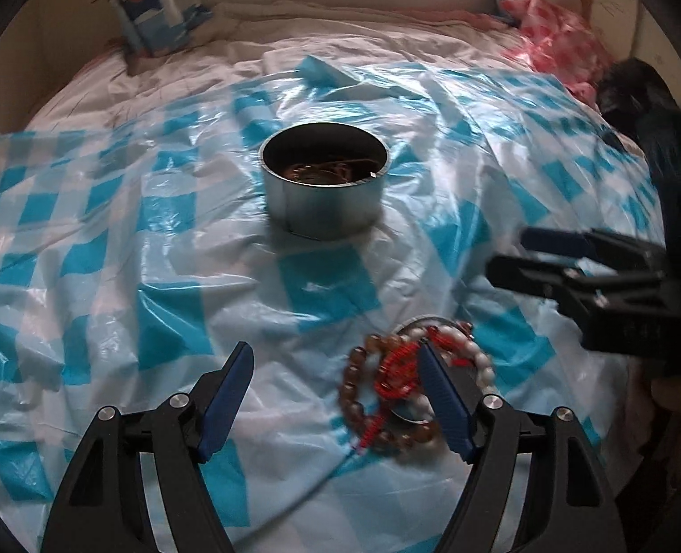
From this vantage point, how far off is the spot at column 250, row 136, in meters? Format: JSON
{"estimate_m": 0.277}
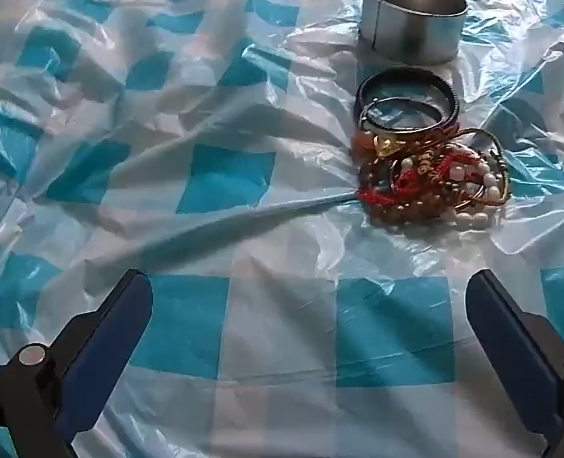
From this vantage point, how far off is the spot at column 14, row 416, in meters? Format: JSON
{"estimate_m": 0.053}
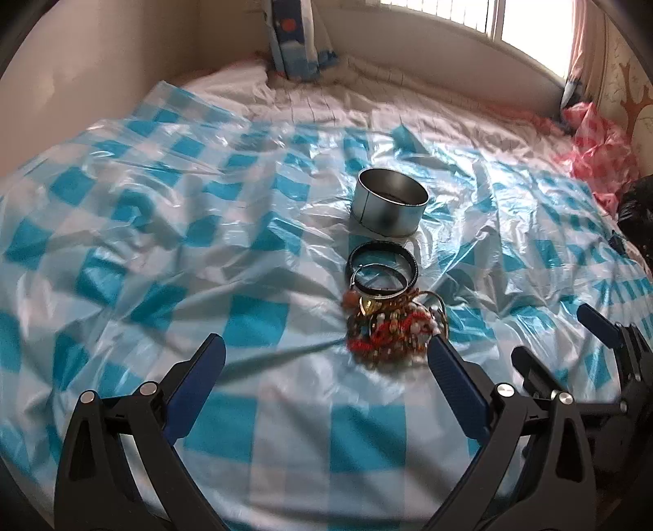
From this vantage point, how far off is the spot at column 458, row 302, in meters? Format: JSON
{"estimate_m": 0.253}
